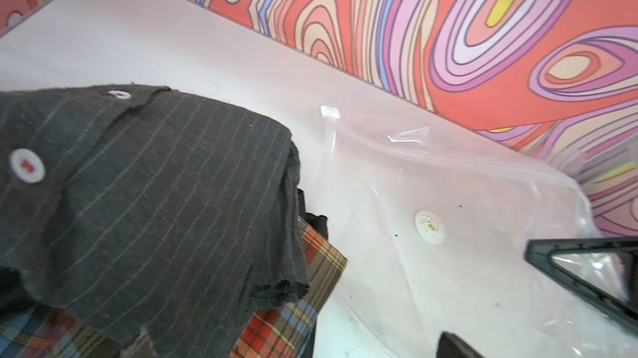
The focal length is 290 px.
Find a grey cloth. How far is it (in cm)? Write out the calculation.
Pixel: (154, 237)
Edges: (41, 302), (152, 87)
Size in pixels = √((152 - 41)² + (302 - 87)²) = 242 px
True size ≈ 12.7 cm
Depth = focal length × true size / size in pixels = 290 × 12.7 / 242 = 15.2 cm
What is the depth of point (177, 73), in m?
0.471
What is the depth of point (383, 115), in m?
0.599
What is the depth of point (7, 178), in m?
0.099
